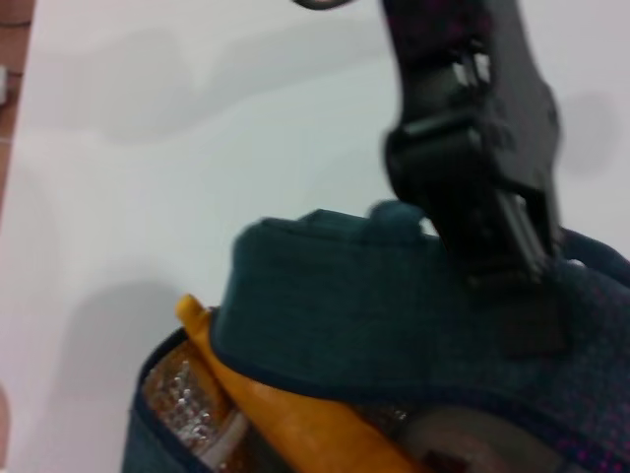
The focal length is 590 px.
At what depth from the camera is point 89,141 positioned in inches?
18.60

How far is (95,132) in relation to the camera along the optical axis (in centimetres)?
47.7

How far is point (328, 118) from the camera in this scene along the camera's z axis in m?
0.481

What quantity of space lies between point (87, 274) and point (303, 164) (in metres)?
0.175

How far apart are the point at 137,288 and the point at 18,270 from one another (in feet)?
0.284

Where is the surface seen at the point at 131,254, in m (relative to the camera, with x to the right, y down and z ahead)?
(-0.135, 0.011, 0.423)

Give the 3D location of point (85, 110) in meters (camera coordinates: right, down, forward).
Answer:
(-0.192, -0.103, 0.487)

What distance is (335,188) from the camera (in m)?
0.447

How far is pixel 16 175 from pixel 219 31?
0.208 meters

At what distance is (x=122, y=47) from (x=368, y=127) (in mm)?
227

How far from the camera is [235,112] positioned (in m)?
0.485

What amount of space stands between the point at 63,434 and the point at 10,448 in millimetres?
34

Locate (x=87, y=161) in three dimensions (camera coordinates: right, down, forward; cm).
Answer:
(-18.1, -6.0, 46.3)

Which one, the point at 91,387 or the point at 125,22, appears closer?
the point at 91,387

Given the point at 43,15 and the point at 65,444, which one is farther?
the point at 43,15

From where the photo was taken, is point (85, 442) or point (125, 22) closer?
point (85, 442)

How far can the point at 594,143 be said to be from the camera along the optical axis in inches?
18.28

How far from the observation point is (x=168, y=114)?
484mm

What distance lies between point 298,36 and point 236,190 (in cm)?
16.6

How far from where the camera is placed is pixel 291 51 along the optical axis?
517 mm

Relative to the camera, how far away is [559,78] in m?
0.496
